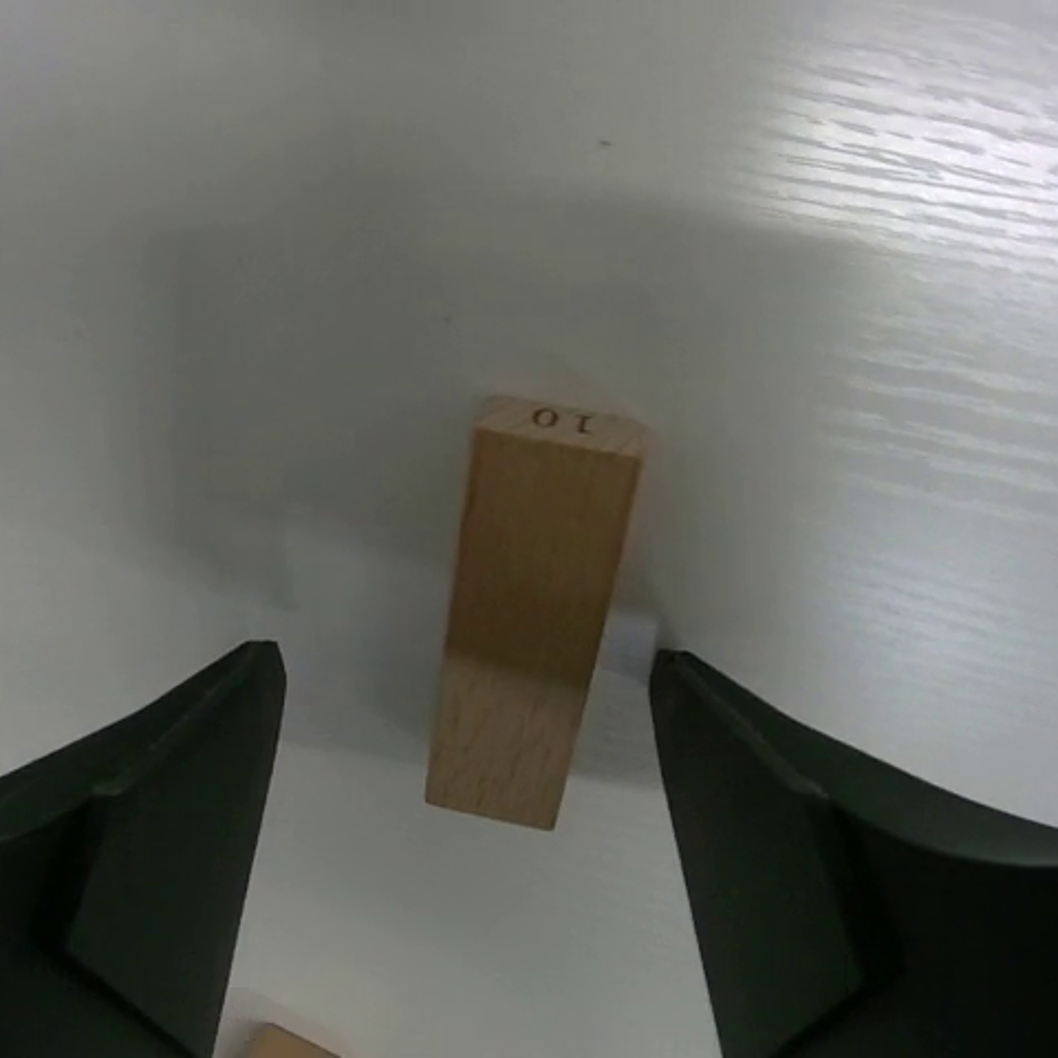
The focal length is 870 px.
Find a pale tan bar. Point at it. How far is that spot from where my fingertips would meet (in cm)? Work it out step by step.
Where the fingertips would meet: at (460, 666), depth: about 14.9 cm
Pale tan bar: at (538, 620), depth: about 13.5 cm
Ahead = object depth - fingertip depth = 13.5 - 14.9 = -1.4 cm
Right of the fingertips: about 1.2 cm
Down from the fingertips: about -0.9 cm
Distance = sqrt(ahead^2 + right^2 + down^2) = sqrt((-1.4)^2 + 1.2^2 + (-0.9)^2) = 2.1 cm
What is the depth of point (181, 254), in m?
0.130
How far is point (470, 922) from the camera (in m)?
0.190
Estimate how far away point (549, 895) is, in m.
0.182
